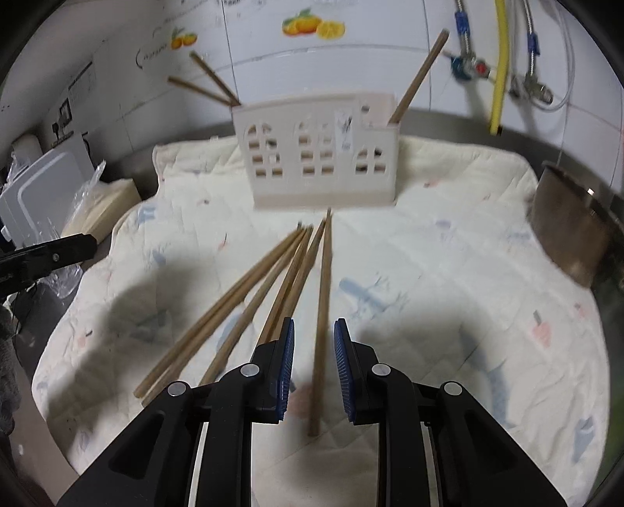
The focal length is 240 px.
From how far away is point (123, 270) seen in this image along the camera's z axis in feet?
0.86

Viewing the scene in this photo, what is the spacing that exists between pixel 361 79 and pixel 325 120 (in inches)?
6.90

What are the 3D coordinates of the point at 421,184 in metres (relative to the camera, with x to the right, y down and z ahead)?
(0.170, -0.125, 0.329)

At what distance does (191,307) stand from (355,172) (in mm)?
230

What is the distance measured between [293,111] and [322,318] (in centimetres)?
20.9

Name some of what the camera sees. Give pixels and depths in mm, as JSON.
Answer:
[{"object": "holder", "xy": [320, 156], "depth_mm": 253}, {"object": "single chopstick", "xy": [323, 308], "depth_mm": 191}, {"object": "cloth", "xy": [449, 265], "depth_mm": 208}]

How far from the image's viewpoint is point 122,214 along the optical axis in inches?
16.09

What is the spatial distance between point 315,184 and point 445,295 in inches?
7.57

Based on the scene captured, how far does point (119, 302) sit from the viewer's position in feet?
0.72

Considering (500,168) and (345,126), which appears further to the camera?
(500,168)

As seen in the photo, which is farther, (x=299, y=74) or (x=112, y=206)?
(x=112, y=206)

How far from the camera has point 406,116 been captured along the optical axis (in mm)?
303

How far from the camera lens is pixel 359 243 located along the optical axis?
24.5cm

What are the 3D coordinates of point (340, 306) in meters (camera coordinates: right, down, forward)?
(0.024, 0.033, 0.192)

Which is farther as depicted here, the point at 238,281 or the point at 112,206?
the point at 112,206

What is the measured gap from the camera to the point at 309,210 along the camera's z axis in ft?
0.99

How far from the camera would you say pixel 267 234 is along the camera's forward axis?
0.906ft

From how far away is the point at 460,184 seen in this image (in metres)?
0.32
